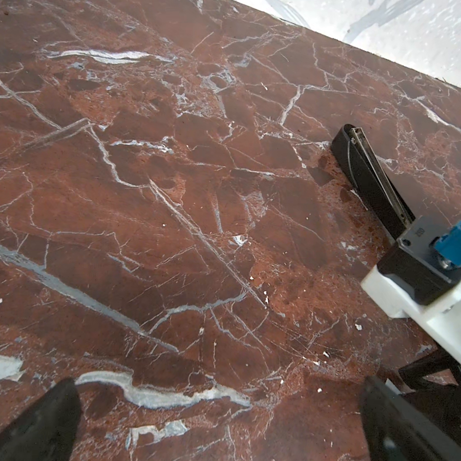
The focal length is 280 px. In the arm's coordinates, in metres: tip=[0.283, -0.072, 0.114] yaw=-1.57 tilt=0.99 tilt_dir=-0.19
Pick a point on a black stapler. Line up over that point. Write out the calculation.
Black stapler: at (366, 174)
Spot straight below the gripper: (169, 397)
Offset right in the picture ≈ 0.185 m
Offset up in the picture ≈ 0.188 m
Picture right, in the arm's axes = (cos(yaw), sin(yaw)) = (cos(-1.57), sin(-1.57)) = (0.001, -1.000)
Picture up, in the arm's axes = (-sin(yaw), cos(yaw)) = (1.000, 0.001)
Move = offset right · picture right + offset up · picture up = 0.185 · (0.001, -1.000) + 0.188 · (1.000, 0.001) = (0.188, -0.185) m
New position = tip + move = (0.283, -0.072) + (0.188, -0.185) = (0.471, -0.257) m
Distance to move = √(0.188² + (-0.185)²) = 0.264 m
Lined up before the move (within 0.02 m)? 0.264 ≥ 0.02, so no
